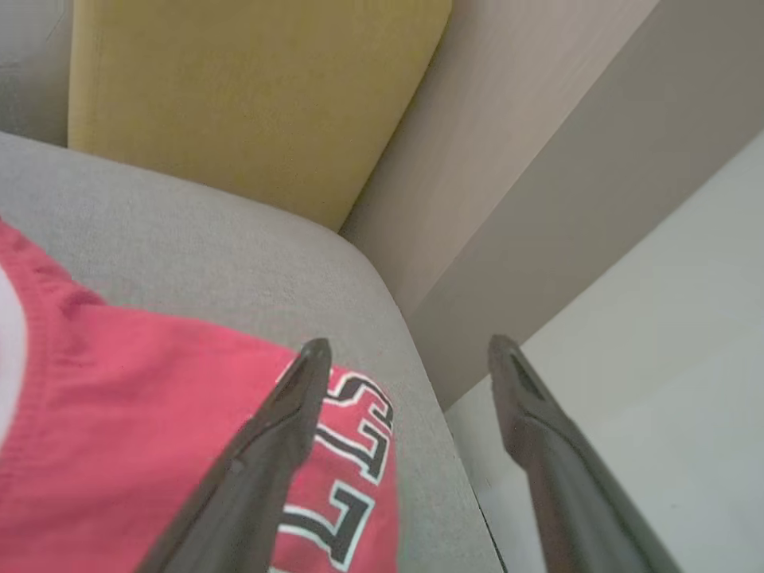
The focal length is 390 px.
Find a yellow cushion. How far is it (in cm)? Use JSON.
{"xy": [241, 94], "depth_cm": 35.8}
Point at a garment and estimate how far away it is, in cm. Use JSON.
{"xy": [75, 400], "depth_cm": 10.9}
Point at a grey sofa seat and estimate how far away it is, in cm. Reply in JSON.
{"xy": [177, 247], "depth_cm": 26.3}
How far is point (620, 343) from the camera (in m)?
0.485
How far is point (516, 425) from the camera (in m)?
0.084
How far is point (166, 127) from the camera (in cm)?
36.1
